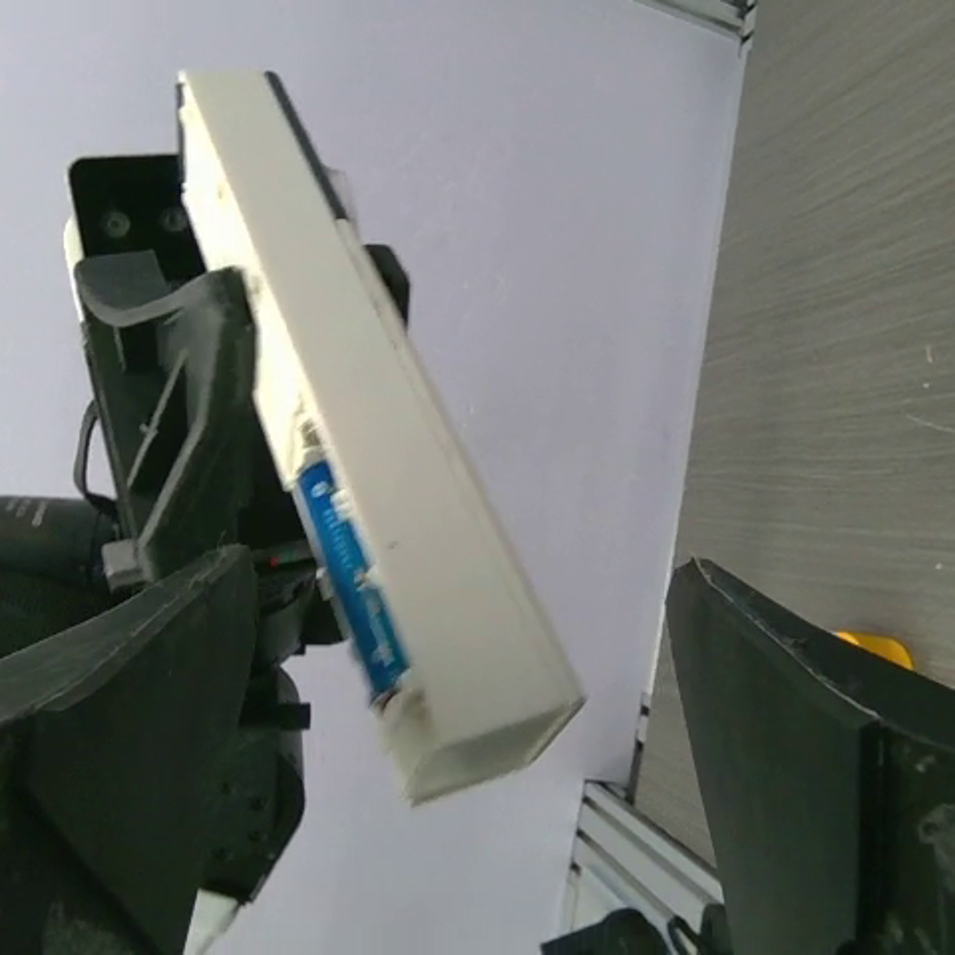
the blue battery at x=359, y=597 lateral position vs fingertips:
Left: 0.6 inches
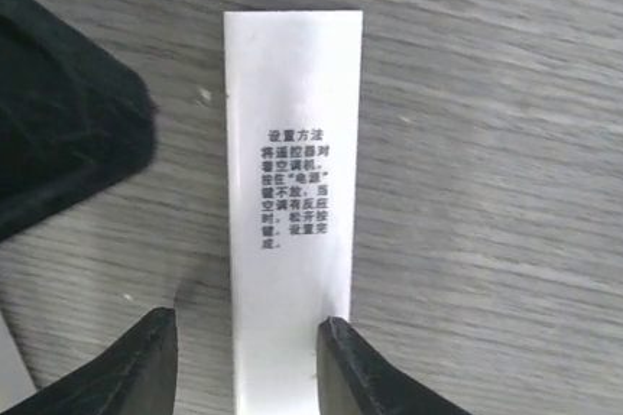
the white plastic battery cover at x=291, y=48 lateral position vs fingertips:
Right: 0.4 inches
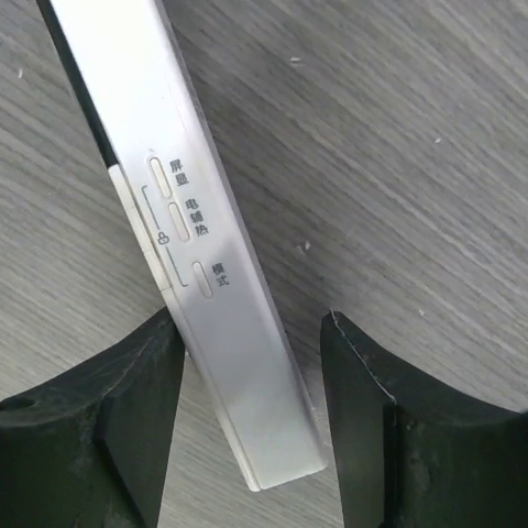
the slim white rectangular bar remote at x=113, y=37 lateral position vs fingertips:
Left: 1.2 inches
